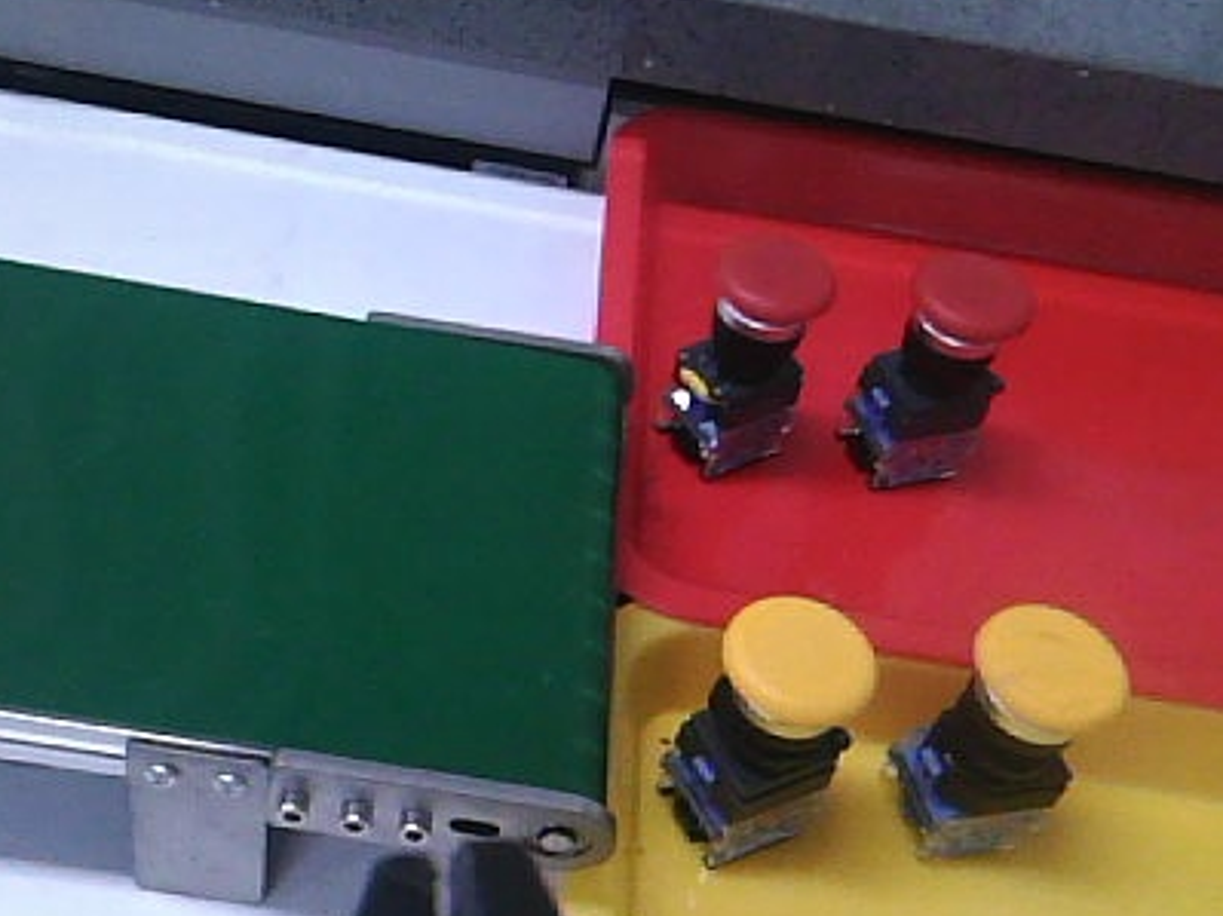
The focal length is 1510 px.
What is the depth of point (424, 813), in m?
0.345
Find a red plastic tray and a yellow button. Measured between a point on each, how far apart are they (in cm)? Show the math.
Red plastic tray: at (1196, 470), depth ≈ 53.1 cm
Yellow button: at (801, 669), depth ≈ 36.1 cm
Difference across the image ≈ 18.7 cm
Depth difference = 53.1 - 36.1 = 17.0 cm
Distance = sqrt(difference across the image^2 + depth difference^2) = sqrt(18.7^2 + 17.0^2) = 25.3 cm
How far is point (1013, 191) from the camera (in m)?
0.577
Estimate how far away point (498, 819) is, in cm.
34.4
